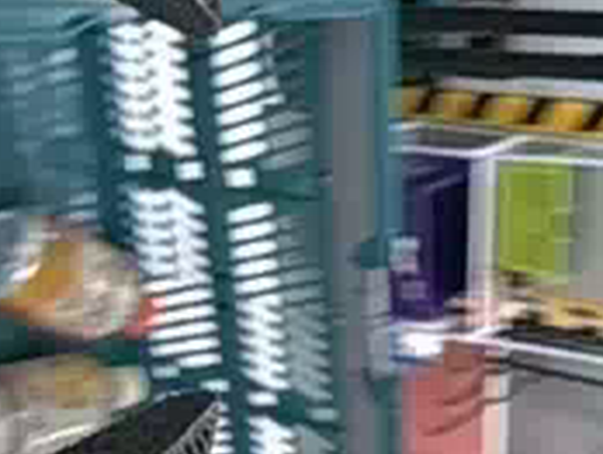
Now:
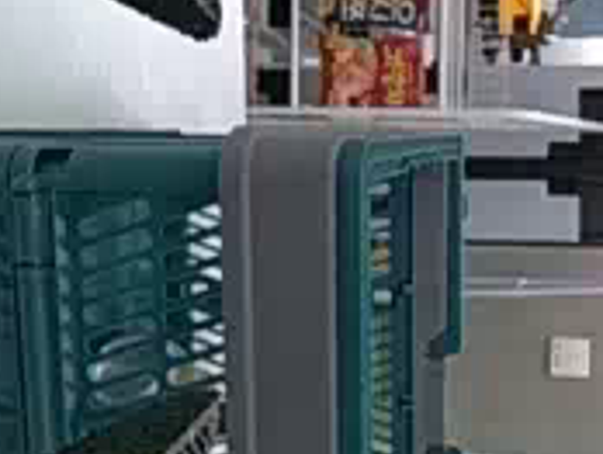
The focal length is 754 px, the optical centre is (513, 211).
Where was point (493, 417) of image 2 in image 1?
out of view
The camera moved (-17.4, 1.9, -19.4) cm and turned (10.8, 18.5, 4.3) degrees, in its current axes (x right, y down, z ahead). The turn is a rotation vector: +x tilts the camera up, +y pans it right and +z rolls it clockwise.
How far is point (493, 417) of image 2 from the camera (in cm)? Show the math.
In image 1: out of view, so can't triangulate
Estimated depth ~ 241.2 cm
